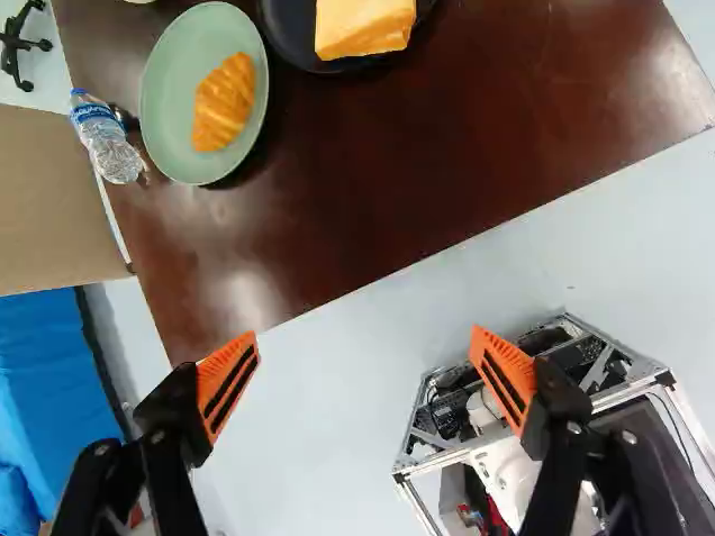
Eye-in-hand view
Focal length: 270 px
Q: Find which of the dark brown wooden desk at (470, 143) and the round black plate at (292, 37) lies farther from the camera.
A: the round black plate
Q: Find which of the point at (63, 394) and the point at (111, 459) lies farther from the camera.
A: the point at (63, 394)
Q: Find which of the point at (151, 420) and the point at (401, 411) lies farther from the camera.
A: the point at (401, 411)
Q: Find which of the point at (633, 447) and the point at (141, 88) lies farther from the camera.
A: the point at (141, 88)
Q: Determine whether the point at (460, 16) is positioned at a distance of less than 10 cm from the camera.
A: no
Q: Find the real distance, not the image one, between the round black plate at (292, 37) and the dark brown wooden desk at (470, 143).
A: ~26.7 cm
